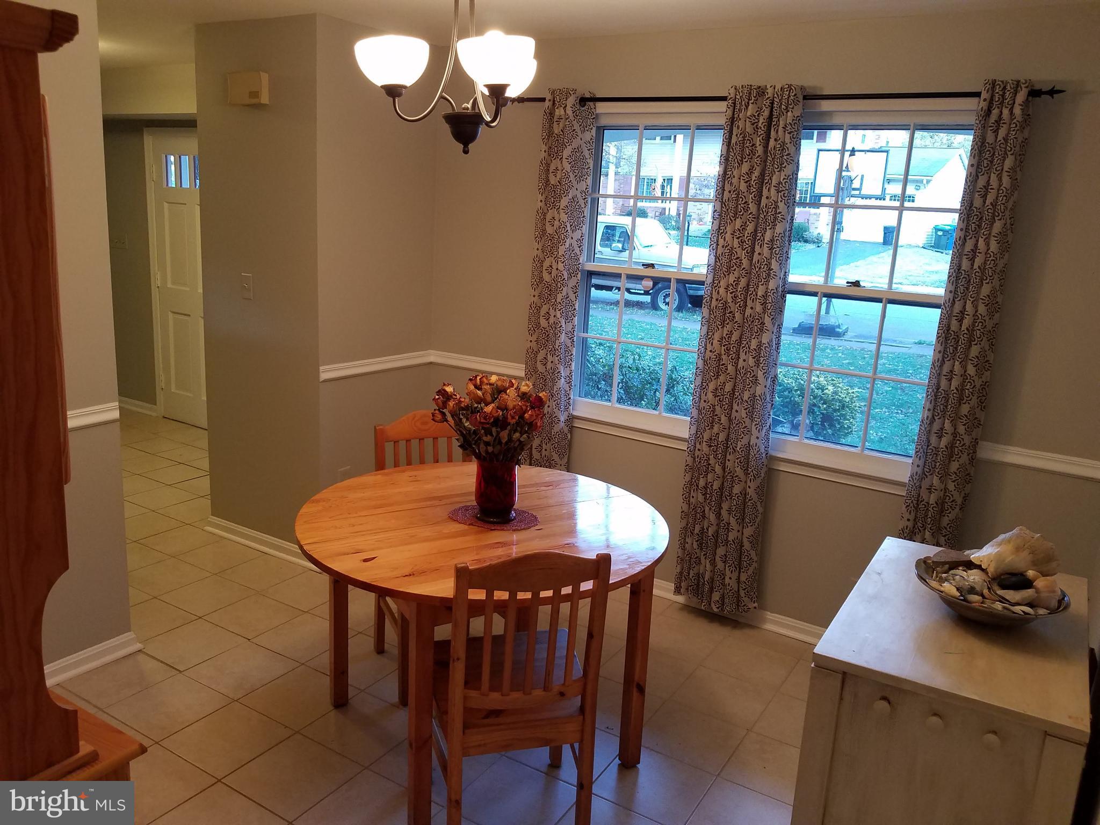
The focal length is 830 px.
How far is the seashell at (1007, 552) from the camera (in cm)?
196.5
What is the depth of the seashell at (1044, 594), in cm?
171.8
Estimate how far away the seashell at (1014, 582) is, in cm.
173.6
